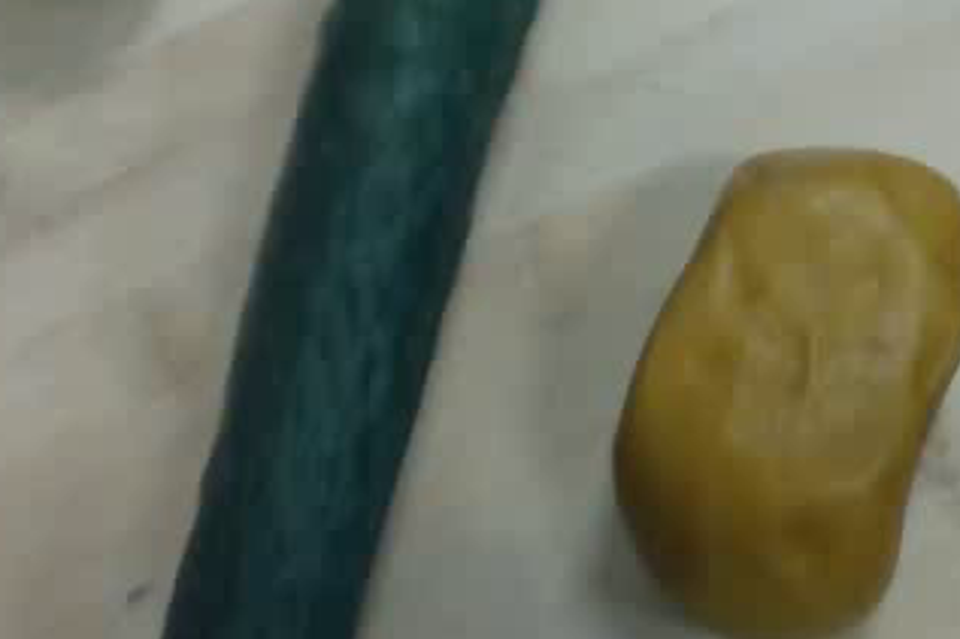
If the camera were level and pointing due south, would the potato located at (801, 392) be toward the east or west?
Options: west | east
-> west
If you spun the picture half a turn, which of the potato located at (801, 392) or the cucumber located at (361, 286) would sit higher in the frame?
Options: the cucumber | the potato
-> the potato
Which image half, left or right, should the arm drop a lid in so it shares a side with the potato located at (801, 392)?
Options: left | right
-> right
